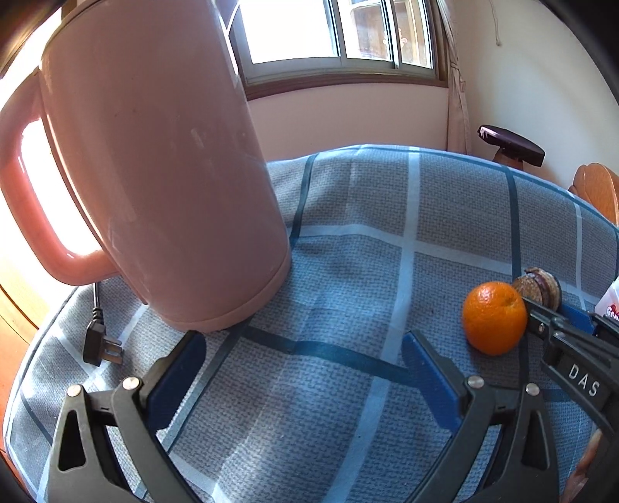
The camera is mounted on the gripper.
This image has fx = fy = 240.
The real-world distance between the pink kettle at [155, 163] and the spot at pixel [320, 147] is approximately 108.0 cm.
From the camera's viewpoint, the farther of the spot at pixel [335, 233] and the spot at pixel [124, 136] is the spot at pixel [335, 233].
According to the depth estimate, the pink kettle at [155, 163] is 8.9 cm from the camera.
